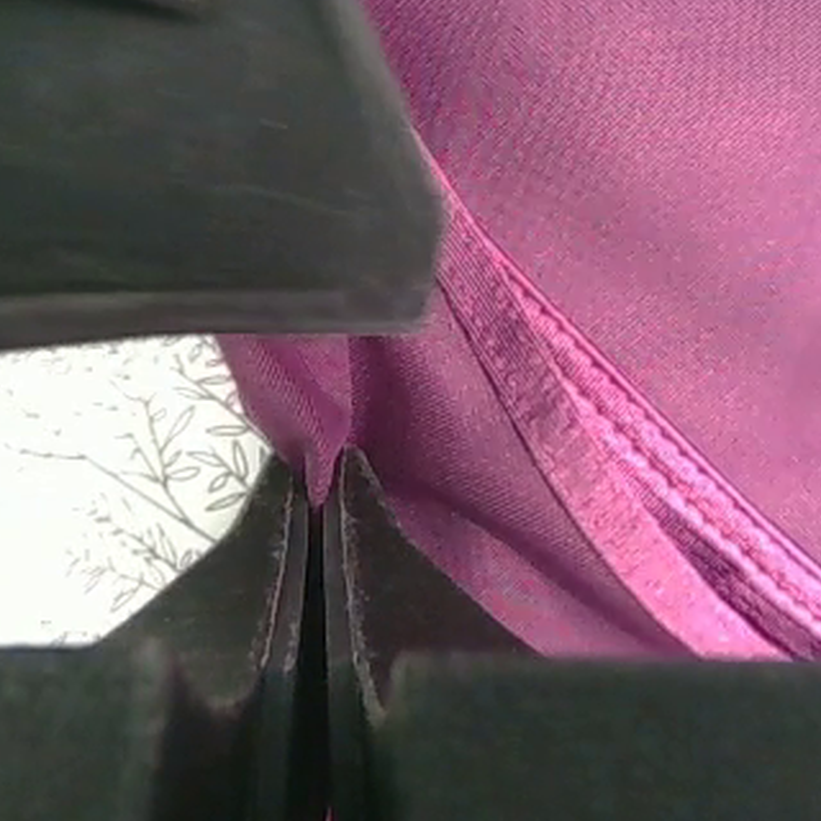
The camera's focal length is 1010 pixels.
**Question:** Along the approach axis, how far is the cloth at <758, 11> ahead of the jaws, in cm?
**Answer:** 3.7cm

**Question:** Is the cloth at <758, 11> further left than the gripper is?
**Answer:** no

